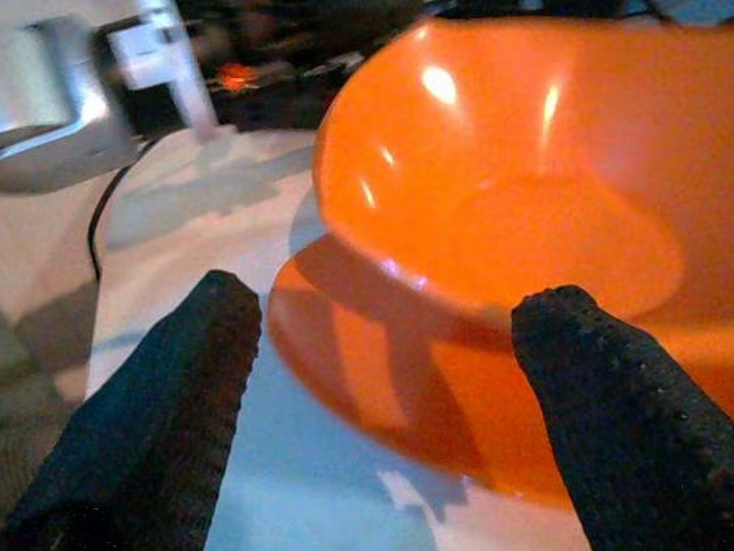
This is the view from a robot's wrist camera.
The distance from the camera to the surface at (412, 442) exceeds that to the surface at (612, 459) by 81mm.
Measured from the camera, the surface at (392, 59) sits behind the orange plate at pixel (383, 389) by 60mm.
The picture puts the surface at (155, 102) at a depth of 203mm.
